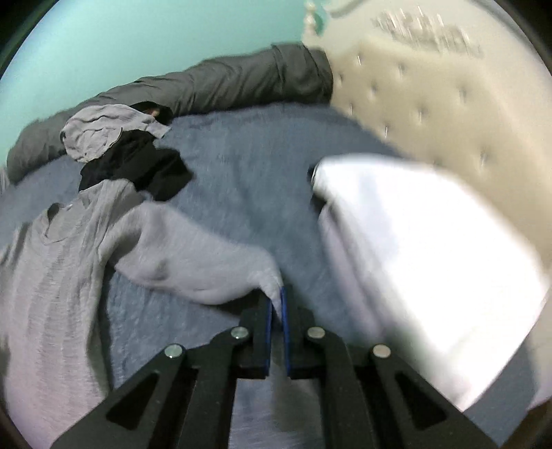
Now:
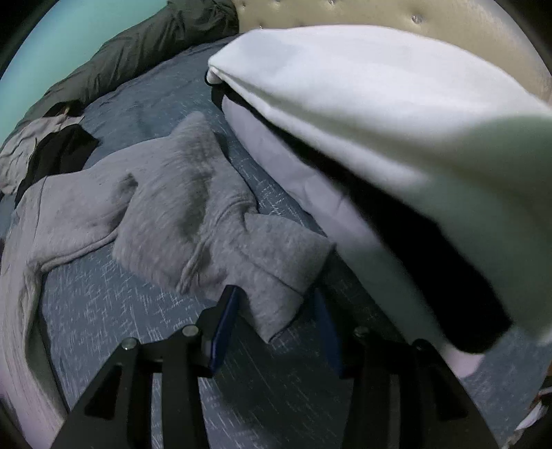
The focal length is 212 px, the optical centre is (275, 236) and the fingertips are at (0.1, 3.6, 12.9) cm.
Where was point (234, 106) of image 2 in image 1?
[332, 230]
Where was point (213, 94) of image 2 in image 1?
[311, 197]
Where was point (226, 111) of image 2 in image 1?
[322, 223]
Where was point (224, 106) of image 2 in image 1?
[321, 218]
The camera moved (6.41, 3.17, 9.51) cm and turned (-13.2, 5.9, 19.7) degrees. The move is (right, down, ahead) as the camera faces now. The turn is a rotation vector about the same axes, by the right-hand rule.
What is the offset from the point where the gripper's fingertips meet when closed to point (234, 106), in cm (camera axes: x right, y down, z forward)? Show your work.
Same point in image 1: (332, 230)
Lens distortion: too large to triangulate
Estimated depth ≈ 17.0 cm
Right of the camera ≈ -3.9 cm
Down from the camera ≈ -12.3 cm
From the fingertips = (right, down, depth) - fingertips = (-3.9, -12.3, 17.0) - (0.1, 3.6, 12.9) = (-4.0, -15.9, 4.1) cm
Would closing now pinch that exact spot? no
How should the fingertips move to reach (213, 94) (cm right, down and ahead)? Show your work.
Same point in image 1: (311, 197)
Lens distortion: too large to triangulate
Estimated depth ≈ 21.3 cm
Right of the camera ≈ -7.8 cm
Down from the camera ≈ -17.7 cm
From the fingertips = (right, down, depth) - fingertips = (-7.8, -17.7, 21.3) - (0.1, 3.6, 12.9) = (-7.9, -21.3, 8.4) cm
Would closing now pinch that exact spot? no
